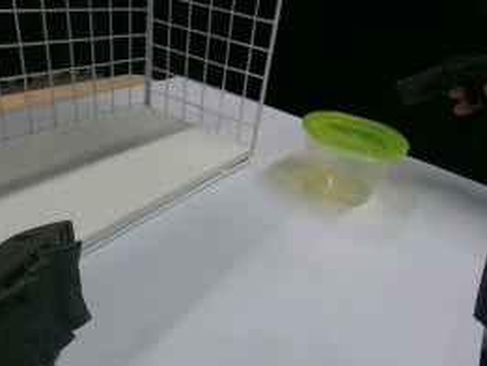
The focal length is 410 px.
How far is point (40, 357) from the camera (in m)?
0.074
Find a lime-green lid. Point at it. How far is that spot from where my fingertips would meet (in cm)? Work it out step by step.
Where the fingertips would meet: pixel (275, 251), depth ~ 11.4 cm
Lime-green lid: pixel (349, 133), depth ~ 40.6 cm
Forward = object depth - fingertip depth = 40.6 - 11.4 = 29.2 cm
Right of the fingertips ~ 10.0 cm
Down from the fingertips ~ -9.9 cm
Total distance = sqrt(forward**2 + right**2 + down**2) = sqrt(29.2**2 + 10.0**2 + (-9.9)**2) = 32.4 cm
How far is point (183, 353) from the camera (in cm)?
22.5
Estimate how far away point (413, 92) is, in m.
0.396
